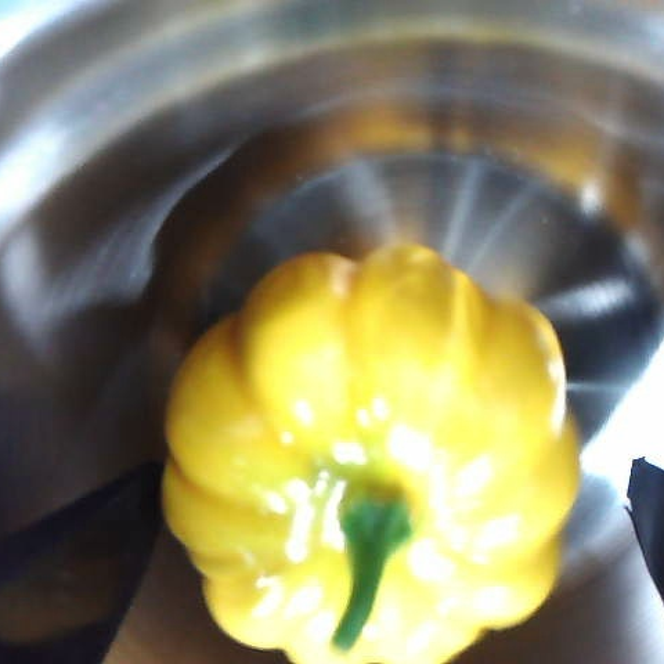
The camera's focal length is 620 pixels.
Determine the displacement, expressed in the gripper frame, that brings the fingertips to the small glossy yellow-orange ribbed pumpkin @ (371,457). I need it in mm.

left 5 / up 20 / back 23

